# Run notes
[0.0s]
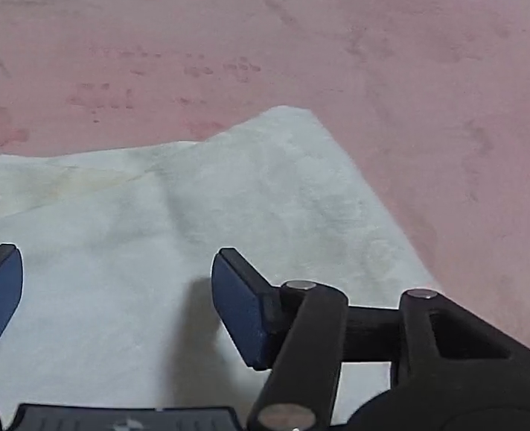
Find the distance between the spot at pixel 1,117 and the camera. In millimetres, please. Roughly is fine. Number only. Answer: 213
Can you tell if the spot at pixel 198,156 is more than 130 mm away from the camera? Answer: yep
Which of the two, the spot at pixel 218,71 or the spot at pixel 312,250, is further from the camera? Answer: spot at pixel 218,71
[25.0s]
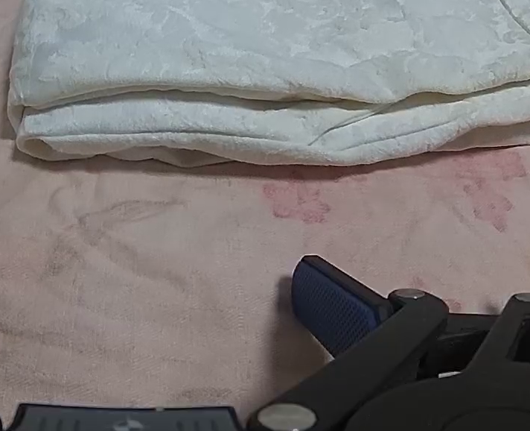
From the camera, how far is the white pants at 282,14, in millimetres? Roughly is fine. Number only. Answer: 243
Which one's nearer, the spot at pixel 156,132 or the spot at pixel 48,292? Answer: spot at pixel 48,292
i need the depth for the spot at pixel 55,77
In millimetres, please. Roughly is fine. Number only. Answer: 186
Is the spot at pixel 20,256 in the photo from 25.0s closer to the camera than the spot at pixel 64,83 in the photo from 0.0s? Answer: yep
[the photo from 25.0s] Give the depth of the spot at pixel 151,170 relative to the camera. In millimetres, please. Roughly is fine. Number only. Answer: 198
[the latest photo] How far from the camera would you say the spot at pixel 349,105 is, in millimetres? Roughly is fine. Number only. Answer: 218
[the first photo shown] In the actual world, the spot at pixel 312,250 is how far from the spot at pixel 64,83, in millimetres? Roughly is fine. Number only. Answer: 140
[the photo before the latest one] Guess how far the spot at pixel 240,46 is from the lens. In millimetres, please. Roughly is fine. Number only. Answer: 290
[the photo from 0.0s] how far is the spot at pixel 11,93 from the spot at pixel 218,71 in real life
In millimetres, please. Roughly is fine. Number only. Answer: 102
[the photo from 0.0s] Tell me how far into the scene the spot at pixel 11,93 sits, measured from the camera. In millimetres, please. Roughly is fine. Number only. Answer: 223
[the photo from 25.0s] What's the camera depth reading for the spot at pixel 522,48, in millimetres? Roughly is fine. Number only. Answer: 254
